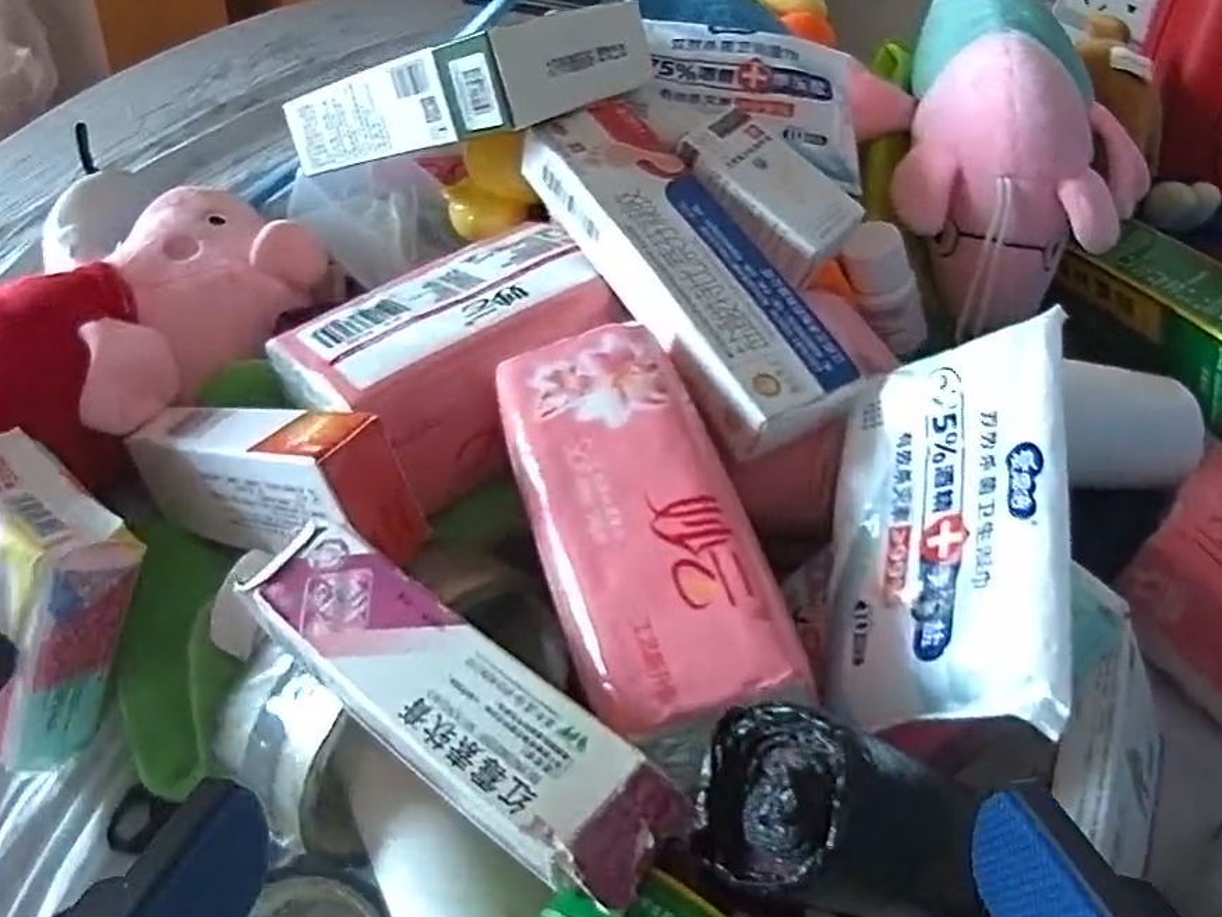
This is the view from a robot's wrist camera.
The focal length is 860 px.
right or left: where does the black roll have to go to get to the purple-and-white box located at (445,699)?
A) right
B) left
B)
Is the purple-and-white box located at (445,699) too wide to fit between gripper fingers opened all the way to 5 cm?
A) No
B) Yes
A)
